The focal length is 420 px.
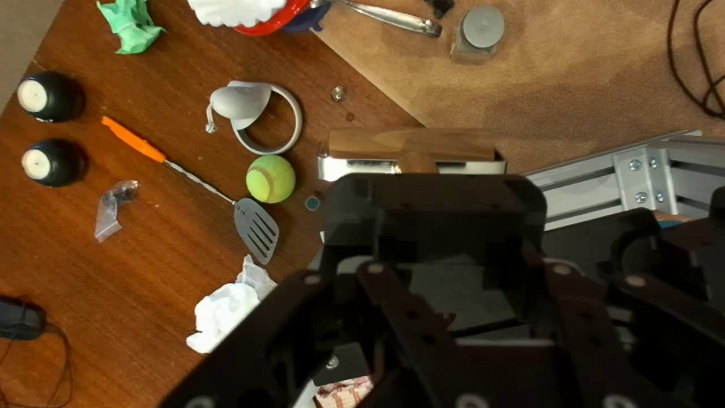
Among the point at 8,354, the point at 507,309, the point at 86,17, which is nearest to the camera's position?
the point at 507,309

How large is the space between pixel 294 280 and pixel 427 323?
42mm

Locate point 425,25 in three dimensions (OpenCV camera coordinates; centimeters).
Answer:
(7.3, -22.0, 50.8)

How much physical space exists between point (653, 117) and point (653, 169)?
8.6cm

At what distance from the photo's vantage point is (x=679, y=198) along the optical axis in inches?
17.85

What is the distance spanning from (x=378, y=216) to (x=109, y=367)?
0.699m

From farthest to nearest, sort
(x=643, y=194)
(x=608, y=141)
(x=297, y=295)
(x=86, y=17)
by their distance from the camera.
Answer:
1. (x=86, y=17)
2. (x=608, y=141)
3. (x=643, y=194)
4. (x=297, y=295)

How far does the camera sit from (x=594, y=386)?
0.240 feet

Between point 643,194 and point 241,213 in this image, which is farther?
point 241,213

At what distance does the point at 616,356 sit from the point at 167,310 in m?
0.663

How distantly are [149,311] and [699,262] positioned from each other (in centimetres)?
66.8

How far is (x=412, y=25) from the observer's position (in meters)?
0.509

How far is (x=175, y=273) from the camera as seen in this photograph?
620 millimetres

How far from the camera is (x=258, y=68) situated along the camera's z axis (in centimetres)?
55.4

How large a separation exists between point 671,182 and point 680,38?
0.603ft

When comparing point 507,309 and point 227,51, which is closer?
point 507,309

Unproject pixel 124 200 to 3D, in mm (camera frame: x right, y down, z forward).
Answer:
(-344, -8, 595)

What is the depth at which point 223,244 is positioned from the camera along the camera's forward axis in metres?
0.604

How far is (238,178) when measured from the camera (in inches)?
23.00

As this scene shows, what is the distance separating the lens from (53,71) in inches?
22.90

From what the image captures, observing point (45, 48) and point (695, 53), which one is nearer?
point (695, 53)

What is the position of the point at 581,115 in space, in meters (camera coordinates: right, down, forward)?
(0.271, -0.114, 0.523)

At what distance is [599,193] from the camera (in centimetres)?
50.1
